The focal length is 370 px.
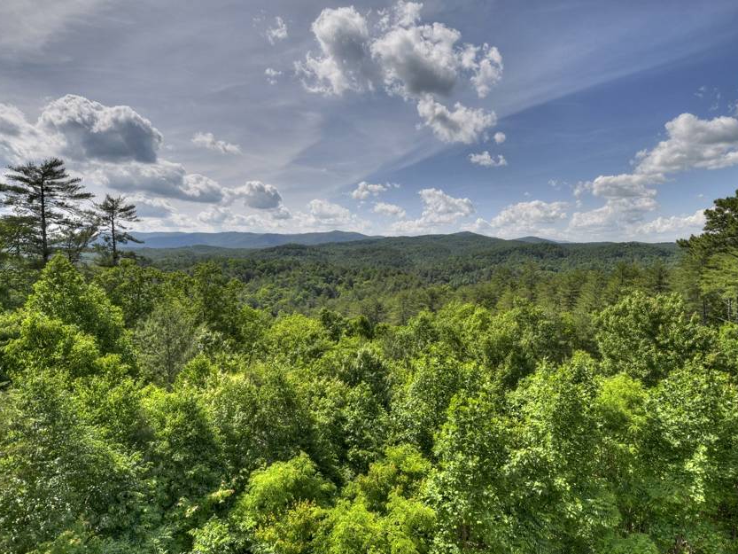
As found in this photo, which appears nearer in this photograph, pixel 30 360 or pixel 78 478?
pixel 78 478

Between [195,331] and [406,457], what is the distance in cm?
2280

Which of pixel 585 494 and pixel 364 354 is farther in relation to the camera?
pixel 364 354

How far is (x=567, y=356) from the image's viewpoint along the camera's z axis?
41705 millimetres

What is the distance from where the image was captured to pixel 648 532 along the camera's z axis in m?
13.9

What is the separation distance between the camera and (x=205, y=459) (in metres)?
15.8

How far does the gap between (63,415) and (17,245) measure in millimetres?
27885

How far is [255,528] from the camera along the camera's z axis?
1367cm

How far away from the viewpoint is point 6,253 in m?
30.3

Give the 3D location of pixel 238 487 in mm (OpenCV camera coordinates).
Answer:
(-5343, 8828, 15886)

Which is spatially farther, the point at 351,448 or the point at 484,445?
the point at 351,448

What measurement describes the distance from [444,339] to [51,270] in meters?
33.4

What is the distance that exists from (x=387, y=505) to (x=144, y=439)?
10.0 m

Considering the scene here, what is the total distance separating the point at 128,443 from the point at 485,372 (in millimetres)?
20364

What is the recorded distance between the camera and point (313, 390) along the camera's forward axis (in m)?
21.0

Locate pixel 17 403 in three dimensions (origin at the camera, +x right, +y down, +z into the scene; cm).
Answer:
(-1075, 392, 1224)

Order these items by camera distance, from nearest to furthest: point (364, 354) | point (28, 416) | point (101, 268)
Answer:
point (28, 416)
point (364, 354)
point (101, 268)

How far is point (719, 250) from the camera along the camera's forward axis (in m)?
21.3

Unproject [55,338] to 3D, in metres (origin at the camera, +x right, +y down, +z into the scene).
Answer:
(-14.75, 2.92, 18.72)

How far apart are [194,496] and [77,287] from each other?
49.9 ft

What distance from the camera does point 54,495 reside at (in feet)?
38.1

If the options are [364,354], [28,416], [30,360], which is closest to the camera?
[28,416]

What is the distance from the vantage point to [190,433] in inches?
618
